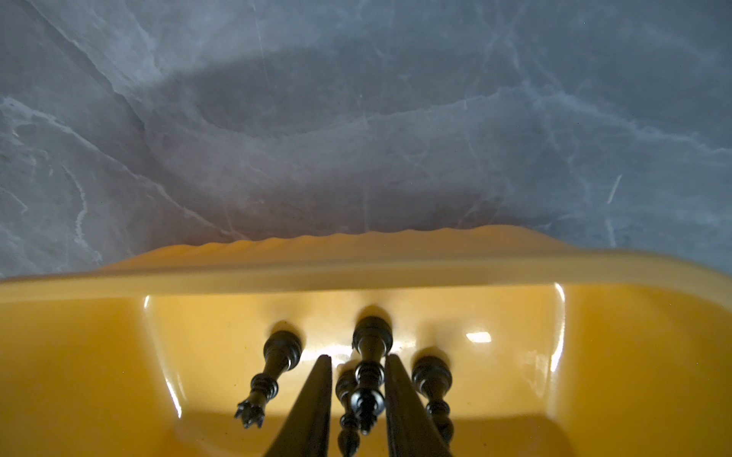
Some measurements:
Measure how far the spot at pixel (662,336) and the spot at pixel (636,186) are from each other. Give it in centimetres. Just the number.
5.7

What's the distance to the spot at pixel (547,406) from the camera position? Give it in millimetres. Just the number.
131

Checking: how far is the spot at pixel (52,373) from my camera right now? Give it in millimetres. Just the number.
107

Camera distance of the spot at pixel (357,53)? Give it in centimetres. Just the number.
10.6

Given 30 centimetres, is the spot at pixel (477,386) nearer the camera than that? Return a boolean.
true

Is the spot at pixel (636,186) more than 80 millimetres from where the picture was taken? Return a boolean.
true

